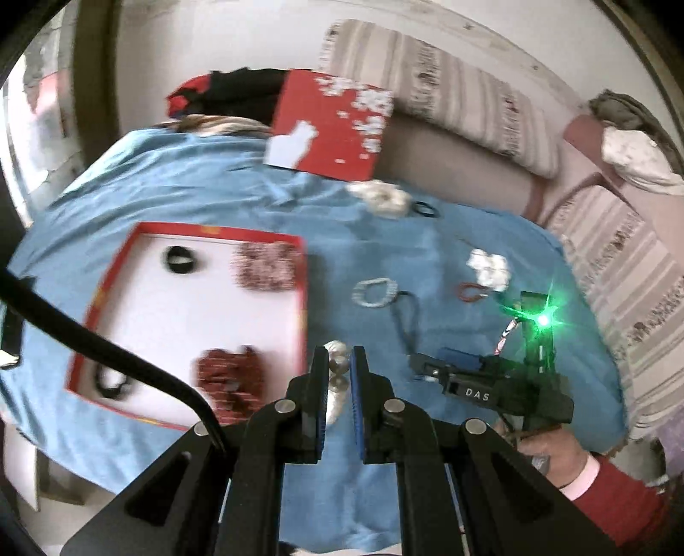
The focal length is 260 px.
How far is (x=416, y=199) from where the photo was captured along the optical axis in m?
0.59

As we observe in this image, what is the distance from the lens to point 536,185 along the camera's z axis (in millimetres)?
640

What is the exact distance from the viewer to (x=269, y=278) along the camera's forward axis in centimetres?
31.0

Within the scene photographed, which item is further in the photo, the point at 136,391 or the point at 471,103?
the point at 471,103

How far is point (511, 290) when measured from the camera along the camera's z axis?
459 mm

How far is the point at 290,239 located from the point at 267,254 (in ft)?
0.16

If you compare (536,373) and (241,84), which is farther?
(241,84)

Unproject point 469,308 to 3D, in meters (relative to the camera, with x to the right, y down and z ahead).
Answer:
(0.216, 0.035, 0.402)

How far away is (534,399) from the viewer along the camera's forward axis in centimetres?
15.7

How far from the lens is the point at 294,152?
516mm

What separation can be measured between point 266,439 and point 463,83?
80.9 centimetres

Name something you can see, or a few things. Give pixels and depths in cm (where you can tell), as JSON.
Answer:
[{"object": "red box", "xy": [299, 273], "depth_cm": 32.3}, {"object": "red sleeve", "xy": [616, 496]}]

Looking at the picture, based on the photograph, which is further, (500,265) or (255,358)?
(500,265)

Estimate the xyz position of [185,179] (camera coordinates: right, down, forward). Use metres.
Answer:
(-0.317, -0.220, 0.441)

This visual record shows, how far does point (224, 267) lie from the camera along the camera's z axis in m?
0.33

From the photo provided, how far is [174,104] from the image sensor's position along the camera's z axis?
61.1 centimetres

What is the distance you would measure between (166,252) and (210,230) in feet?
0.24

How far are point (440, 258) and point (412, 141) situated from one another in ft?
1.15
